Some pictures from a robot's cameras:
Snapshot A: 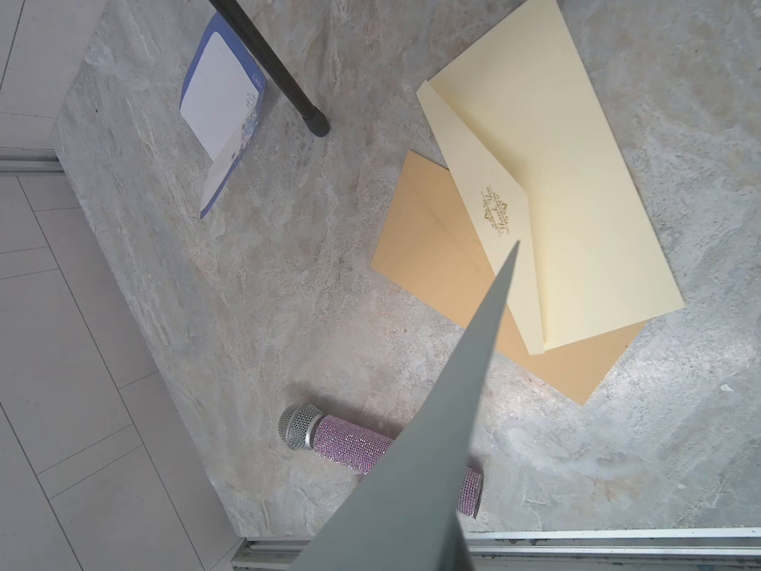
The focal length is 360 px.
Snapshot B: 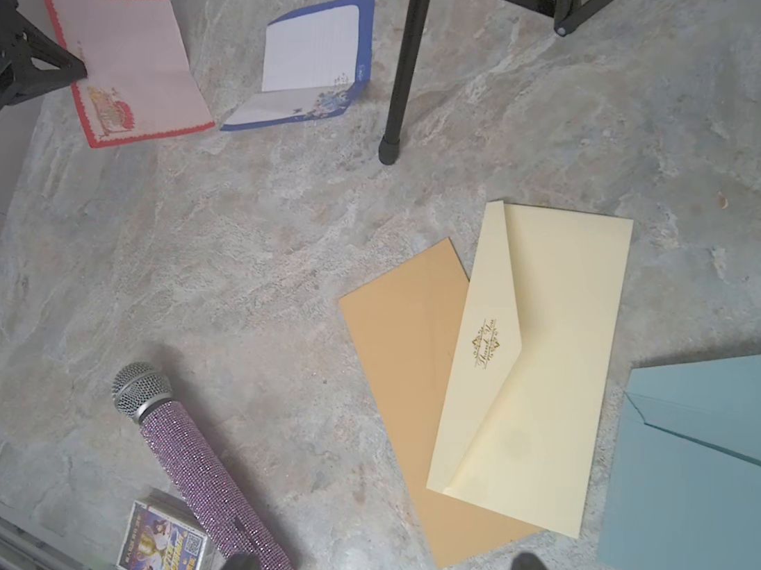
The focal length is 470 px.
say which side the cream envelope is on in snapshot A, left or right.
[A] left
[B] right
[B] right
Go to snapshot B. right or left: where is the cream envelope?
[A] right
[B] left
[A] right
